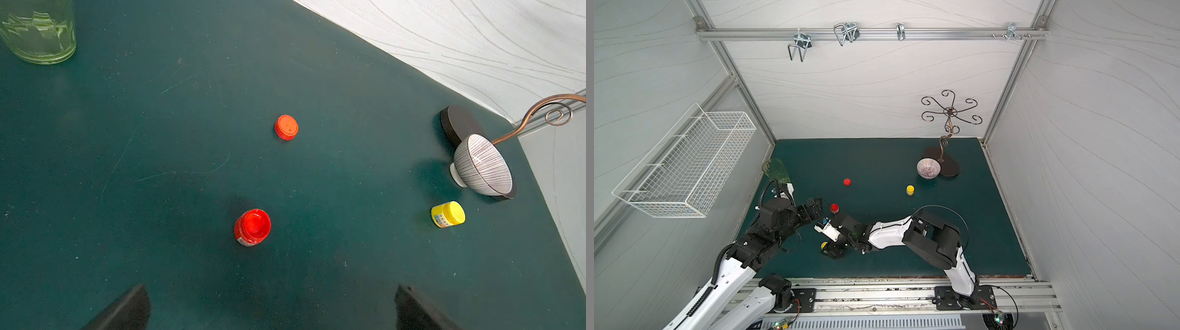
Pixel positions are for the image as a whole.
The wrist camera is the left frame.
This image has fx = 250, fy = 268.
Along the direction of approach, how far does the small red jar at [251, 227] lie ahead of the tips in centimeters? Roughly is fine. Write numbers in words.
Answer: Fourteen centimetres.
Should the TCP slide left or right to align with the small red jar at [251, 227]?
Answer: Left.
